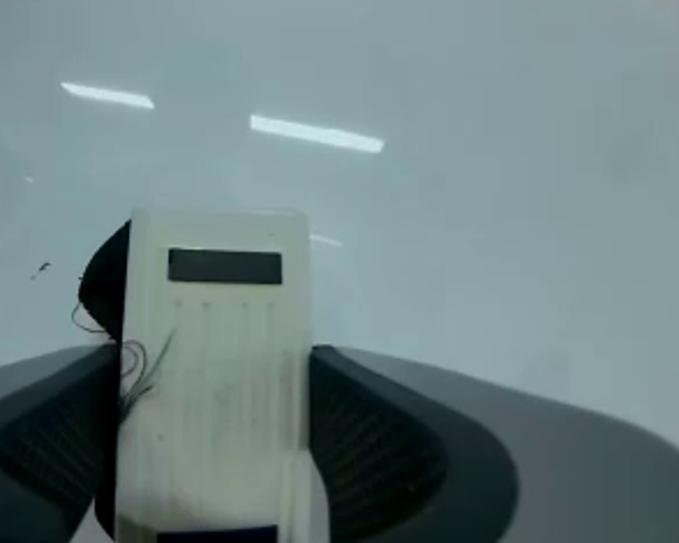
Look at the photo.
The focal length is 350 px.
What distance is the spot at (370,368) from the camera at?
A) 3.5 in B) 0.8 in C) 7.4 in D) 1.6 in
A)
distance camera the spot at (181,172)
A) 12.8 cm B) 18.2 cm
A)
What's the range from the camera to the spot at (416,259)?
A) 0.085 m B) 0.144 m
B)
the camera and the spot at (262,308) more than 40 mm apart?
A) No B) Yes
B)
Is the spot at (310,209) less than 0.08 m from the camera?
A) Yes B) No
B)
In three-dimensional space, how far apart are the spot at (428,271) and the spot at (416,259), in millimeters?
6 mm
